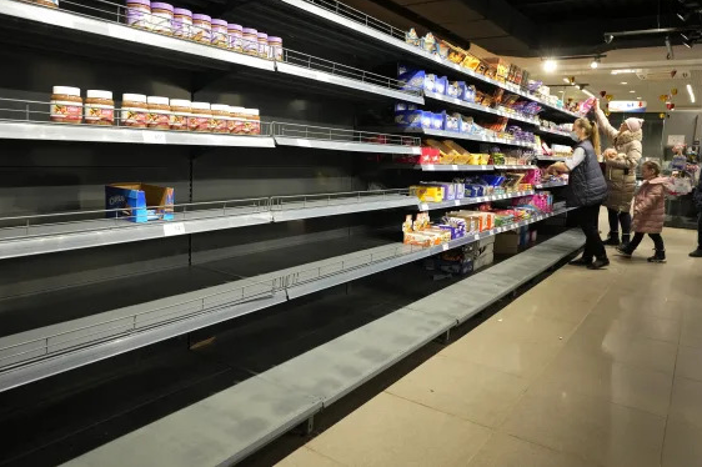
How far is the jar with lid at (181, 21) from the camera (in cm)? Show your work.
Edges: (183, 8), (181, 38)
Physical size ≈ 11.8 cm
Size in the image = √((183 - 181)² + (38 - 8)²) = 30 px
Focal length ≈ 470 px
Distance from the camera = focal length · physical size / size in the image = 470 · 11.8 / 30 = 184.9 cm
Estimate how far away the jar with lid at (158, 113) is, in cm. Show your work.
Edges: (158, 96), (158, 129)
Physical size ≈ 12.8 cm
Size in the image = 129 - 96 = 33 px
Distance from the camera = focal length · physical size / size in the image = 470 · 12.8 / 33 = 182.3 cm
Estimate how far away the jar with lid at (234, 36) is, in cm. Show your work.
Edges: (235, 23), (235, 51)
Physical size ≈ 12.1 cm
Size in the image = 51 - 23 = 28 px
Distance from the camera = focal length · physical size / size in the image = 470 · 12.1 / 28 = 203.1 cm
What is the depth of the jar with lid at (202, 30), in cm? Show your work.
Edges: (202, 14), (201, 43)
Physical size ≈ 12.1 cm
Size in the image = √((202 - 201)² + (43 - 14)²) = 29 px
Distance from the camera = focal length · physical size / size in the image = 470 · 12.1 / 29 = 196.1 cm
